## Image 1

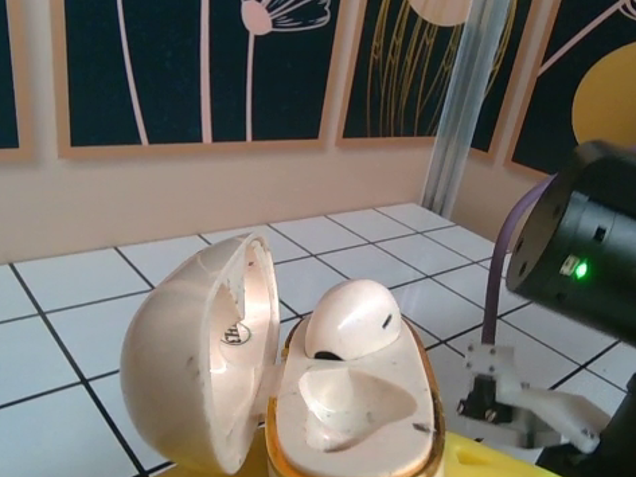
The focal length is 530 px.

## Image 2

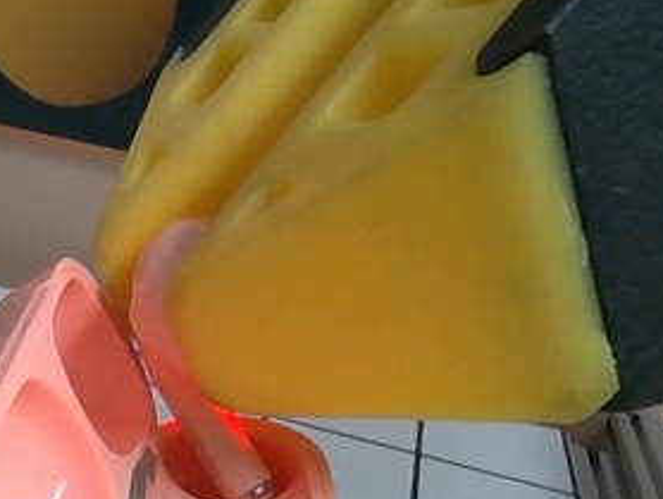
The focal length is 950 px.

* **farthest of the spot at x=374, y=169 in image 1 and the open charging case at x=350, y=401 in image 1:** spot at x=374, y=169 in image 1
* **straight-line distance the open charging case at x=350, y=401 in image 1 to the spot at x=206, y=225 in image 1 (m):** 0.595
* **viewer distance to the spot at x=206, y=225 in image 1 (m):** 0.648
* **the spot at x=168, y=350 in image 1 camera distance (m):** 0.065
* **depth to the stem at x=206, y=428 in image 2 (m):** 0.095
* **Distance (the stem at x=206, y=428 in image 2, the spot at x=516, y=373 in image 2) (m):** 0.031
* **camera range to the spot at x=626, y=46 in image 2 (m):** 0.080
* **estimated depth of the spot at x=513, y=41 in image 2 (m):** 0.078
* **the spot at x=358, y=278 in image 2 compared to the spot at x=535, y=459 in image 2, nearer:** spot at x=358, y=278 in image 2
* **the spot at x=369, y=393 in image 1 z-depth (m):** 0.072
